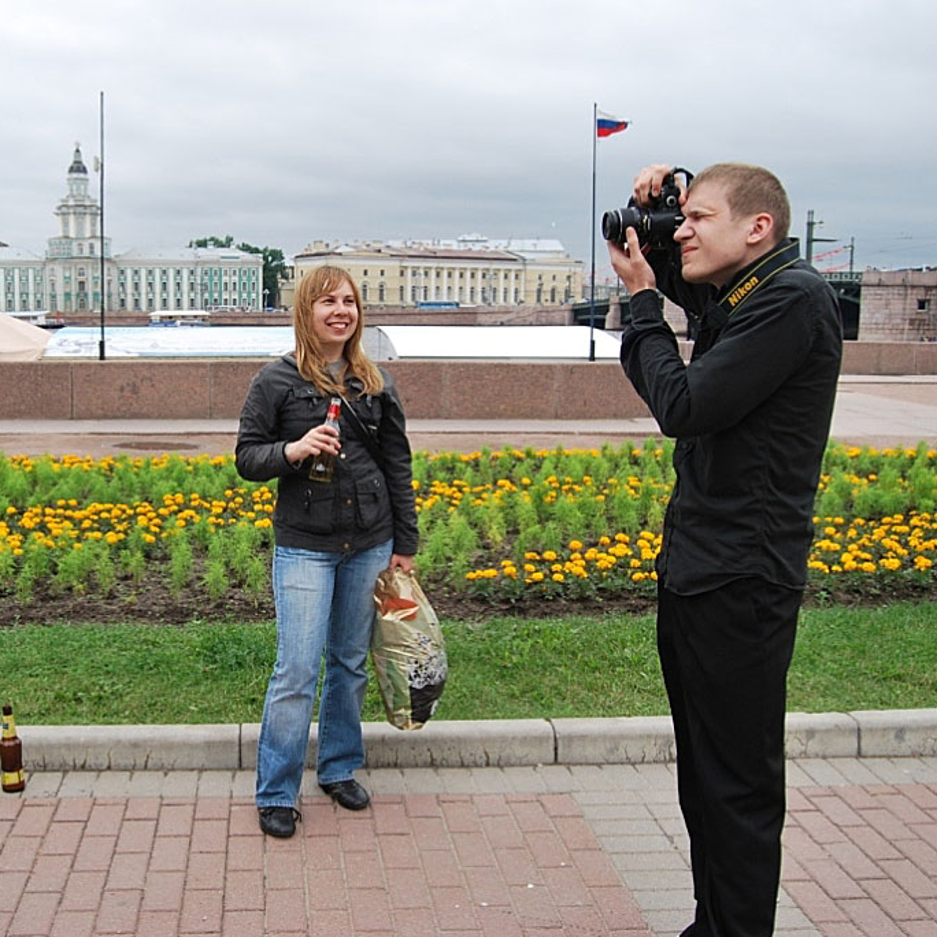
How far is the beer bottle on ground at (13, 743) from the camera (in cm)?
399.4
